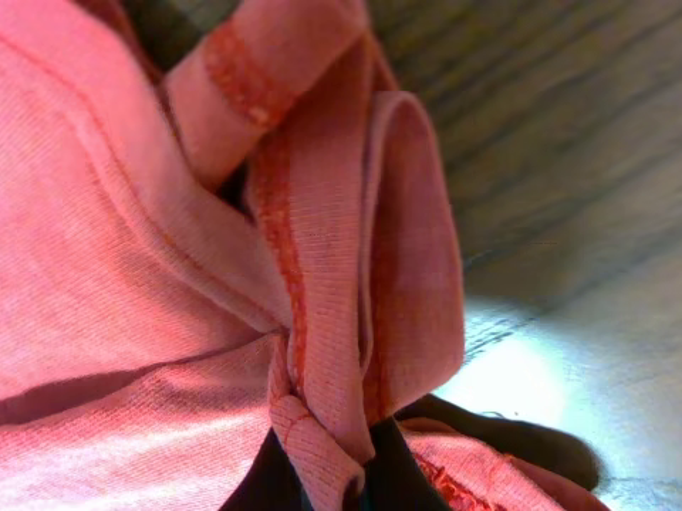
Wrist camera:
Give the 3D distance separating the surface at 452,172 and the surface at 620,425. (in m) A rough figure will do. Around 0.06 m, point to point.
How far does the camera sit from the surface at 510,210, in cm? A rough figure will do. It's roughly 8 cm from the lens.
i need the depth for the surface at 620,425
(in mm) About 92 mm from the camera.
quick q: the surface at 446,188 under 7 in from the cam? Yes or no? yes
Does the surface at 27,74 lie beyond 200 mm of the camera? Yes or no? no
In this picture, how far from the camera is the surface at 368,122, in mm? 74 mm.
